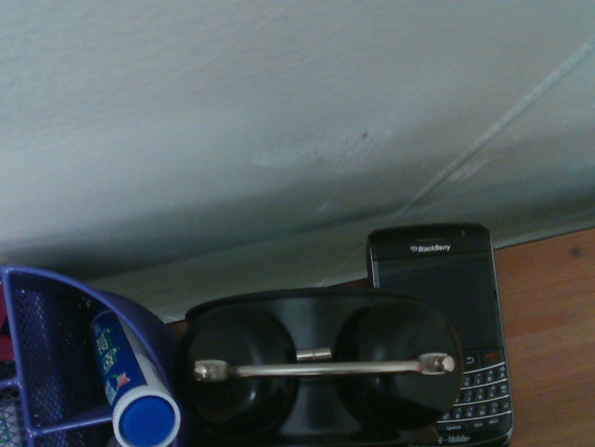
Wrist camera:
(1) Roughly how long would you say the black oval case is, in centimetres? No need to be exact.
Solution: Around 9 centimetres.
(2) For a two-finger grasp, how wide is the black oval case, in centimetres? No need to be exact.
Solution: Around 5 centimetres.
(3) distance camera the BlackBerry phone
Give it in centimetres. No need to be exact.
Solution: Around 30 centimetres.
